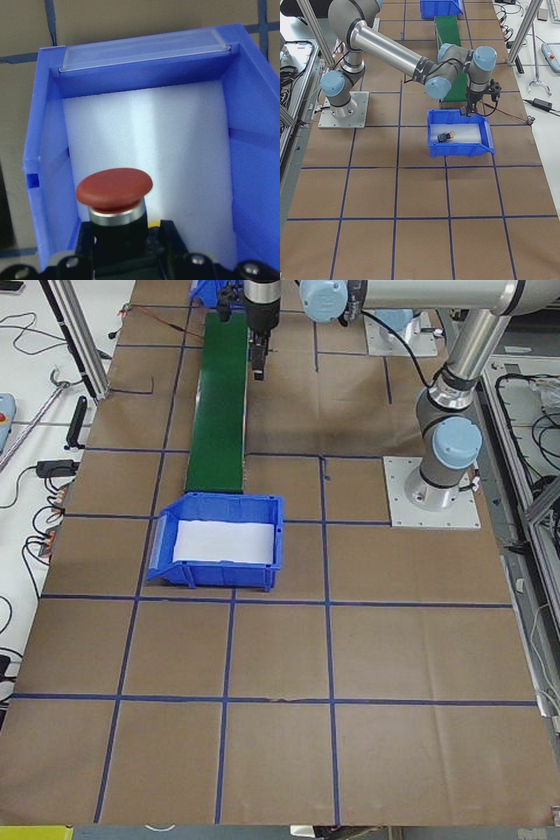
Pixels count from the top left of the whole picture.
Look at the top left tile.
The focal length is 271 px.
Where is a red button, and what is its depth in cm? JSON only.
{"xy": [115, 189], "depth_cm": 14.4}
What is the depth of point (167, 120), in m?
0.293
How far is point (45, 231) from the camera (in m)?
0.200
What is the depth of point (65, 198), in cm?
25.8
